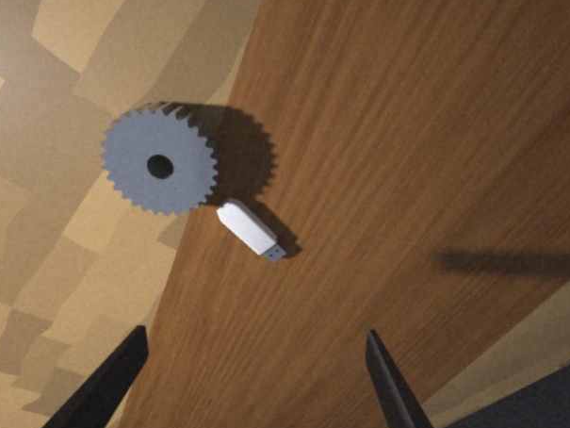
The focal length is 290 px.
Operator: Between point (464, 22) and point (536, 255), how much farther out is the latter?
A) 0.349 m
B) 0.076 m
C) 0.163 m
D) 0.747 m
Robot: B
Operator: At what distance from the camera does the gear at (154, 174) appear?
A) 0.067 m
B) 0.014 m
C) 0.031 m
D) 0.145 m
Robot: D
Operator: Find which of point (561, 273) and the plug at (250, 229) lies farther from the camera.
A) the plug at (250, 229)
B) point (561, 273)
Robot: B
